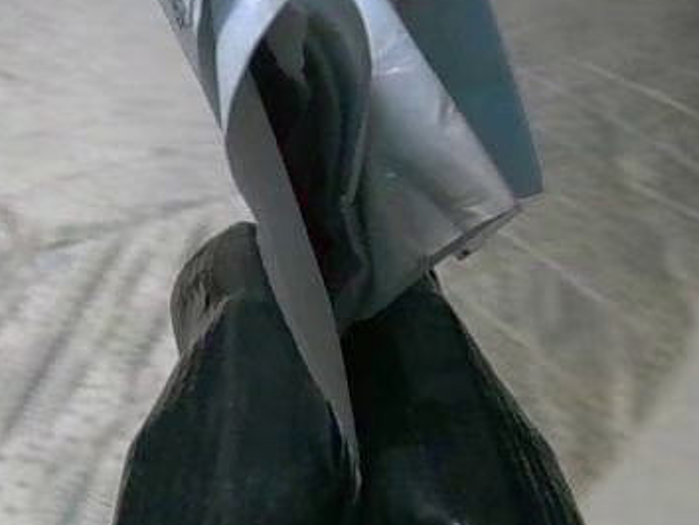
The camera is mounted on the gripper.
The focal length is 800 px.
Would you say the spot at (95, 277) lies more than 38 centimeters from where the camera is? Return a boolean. True
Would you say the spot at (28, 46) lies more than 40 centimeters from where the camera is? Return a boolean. True
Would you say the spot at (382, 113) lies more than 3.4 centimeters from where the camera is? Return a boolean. True
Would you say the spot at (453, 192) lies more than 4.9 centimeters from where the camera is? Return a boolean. True
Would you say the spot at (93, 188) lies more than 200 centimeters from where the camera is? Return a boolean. False
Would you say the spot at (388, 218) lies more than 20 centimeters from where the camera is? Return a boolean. False
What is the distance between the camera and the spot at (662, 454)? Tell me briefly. Around 44.4 centimeters.
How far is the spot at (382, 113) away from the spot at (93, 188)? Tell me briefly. approx 70.4 centimeters
